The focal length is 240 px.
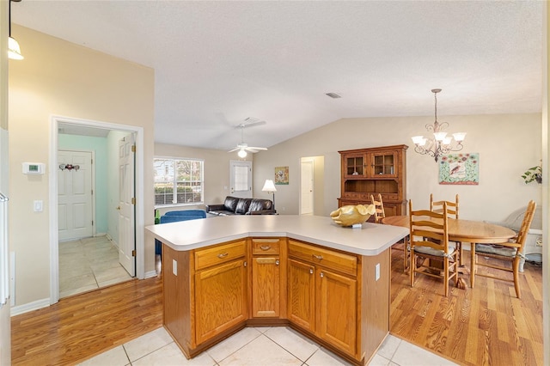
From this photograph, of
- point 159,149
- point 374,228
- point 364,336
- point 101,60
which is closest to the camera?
point 364,336

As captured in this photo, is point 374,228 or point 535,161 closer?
point 374,228

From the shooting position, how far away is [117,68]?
2922mm

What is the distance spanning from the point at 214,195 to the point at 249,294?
5824 millimetres

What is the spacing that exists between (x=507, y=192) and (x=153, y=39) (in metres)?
5.68

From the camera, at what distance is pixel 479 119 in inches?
167

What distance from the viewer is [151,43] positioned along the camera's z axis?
2.53 meters

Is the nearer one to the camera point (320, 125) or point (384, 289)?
point (384, 289)

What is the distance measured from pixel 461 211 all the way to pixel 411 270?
238 cm

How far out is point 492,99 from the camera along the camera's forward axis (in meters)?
3.46

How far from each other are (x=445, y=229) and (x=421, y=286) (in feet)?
2.87

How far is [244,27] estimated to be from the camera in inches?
88.9

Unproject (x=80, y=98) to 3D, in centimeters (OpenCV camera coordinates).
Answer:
(-218, -95, 268)

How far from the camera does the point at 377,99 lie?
4043 mm

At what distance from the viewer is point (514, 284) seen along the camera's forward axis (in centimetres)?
272

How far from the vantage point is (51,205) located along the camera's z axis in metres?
2.55

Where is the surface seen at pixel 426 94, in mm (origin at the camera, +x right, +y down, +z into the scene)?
(2246, -1317, 3545)

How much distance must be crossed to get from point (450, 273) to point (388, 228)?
181 cm

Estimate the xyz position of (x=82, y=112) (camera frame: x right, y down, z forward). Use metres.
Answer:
(-2.16, -0.80, 2.70)

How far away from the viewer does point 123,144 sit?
3.58 metres

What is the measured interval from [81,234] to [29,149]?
3.68 meters

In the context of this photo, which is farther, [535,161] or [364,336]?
[535,161]

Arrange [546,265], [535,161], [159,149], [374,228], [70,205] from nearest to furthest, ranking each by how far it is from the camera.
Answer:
[546,265] → [374,228] → [535,161] → [70,205] → [159,149]
